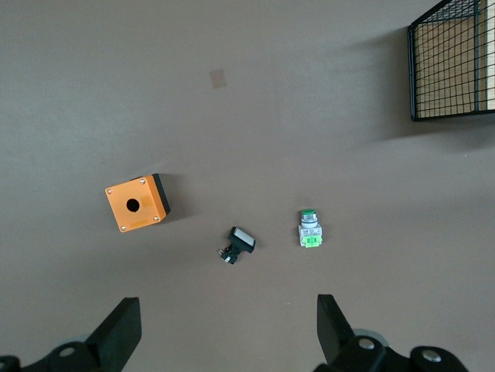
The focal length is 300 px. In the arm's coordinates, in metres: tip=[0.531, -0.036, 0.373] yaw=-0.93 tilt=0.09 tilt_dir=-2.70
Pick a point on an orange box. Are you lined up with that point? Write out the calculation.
Orange box: at (138, 201)
Going straight down, the gripper lands at: (248, 186)
Offset right in the image ≈ -0.173 m
Offset up in the image ≈ -0.012 m
Image right, in the arm's axes = (cos(yaw), sin(yaw)) = (cos(-0.93), sin(-0.93)) = (0.598, -0.802)
Image up, in the arm's axes = (-sin(yaw), cos(yaw)) = (0.802, 0.598)
Move = offset right × image right + offset up × image up = -0.173 × (0.598, -0.802) + (-0.012) × (0.802, 0.598) = (-0.113, 0.132) m
Target = tip + move = (0.531, -0.036) + (-0.113, 0.132) = (0.418, 0.096) m
Length of the move = √((-0.113)² + 0.132²) = 0.174 m
Lined up (within 0.02 m)? 0.174 ≥ 0.02, so no
